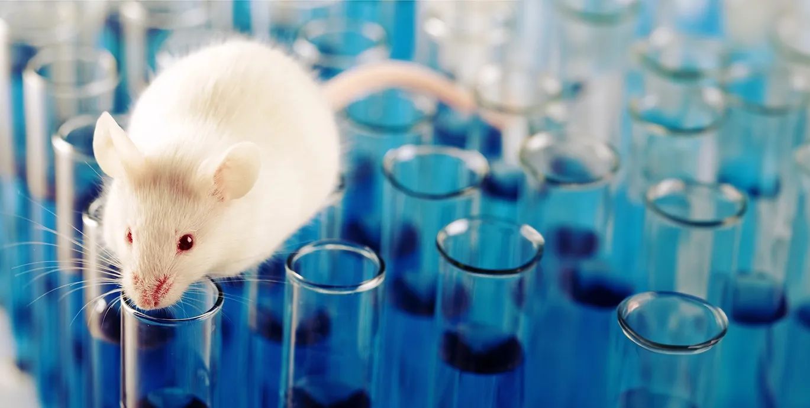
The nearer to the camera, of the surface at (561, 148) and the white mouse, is the white mouse.
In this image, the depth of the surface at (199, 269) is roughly 252 millimetres.
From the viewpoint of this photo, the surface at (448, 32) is 356 millimetres away.
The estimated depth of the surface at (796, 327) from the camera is 298 millimetres.
